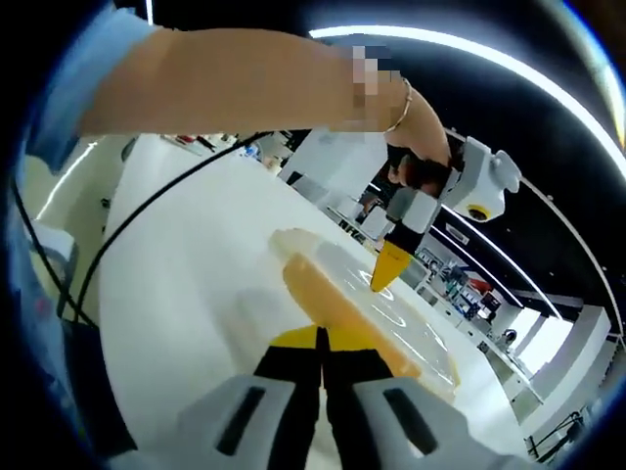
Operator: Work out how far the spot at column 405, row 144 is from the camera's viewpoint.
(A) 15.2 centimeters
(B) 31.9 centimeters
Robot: A
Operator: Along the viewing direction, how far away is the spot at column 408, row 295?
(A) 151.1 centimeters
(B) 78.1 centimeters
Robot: B
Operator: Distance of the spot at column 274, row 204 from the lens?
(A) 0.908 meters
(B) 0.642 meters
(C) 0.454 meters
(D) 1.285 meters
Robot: B
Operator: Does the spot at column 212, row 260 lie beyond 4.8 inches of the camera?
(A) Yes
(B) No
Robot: A
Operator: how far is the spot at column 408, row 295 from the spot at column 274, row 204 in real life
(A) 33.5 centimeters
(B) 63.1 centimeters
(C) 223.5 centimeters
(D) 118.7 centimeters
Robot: B
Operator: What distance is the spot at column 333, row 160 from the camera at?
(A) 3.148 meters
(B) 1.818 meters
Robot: A
